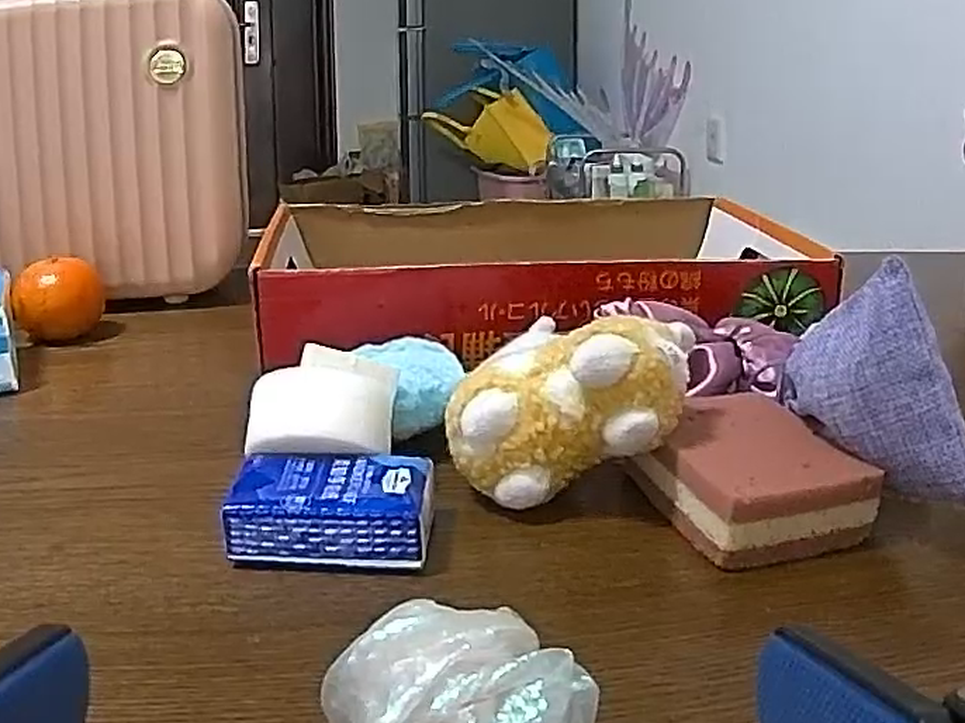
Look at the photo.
### If your gaze crosses the photo side to side and lands on the yellow plush toy later than the white roll, which edge is it heading toward, left or right?
Right

### A crop window is centered on the blue tissue pack. To re-center it on the yellow plush toy, which way should it slide, left or right?
Right

### For a narrow frame that holds only half the photo, right or left, which half should go in so the purple sachet at x=889, y=379 is excluded?
Left

### If a divider is placed between the purple sachet at x=889, y=379 and the white roll, on which side of it in the image does the white roll end up, left or right?
Left

